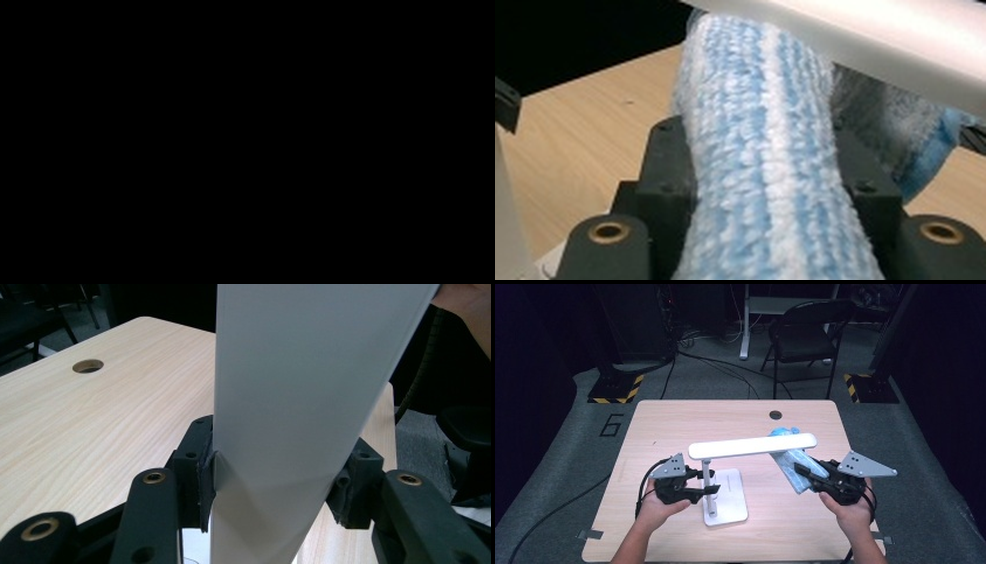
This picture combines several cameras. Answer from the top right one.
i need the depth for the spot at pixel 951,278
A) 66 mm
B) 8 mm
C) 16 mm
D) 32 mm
A
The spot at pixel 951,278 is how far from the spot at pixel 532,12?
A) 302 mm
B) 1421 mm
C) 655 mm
B
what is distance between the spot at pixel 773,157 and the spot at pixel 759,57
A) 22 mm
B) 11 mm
A
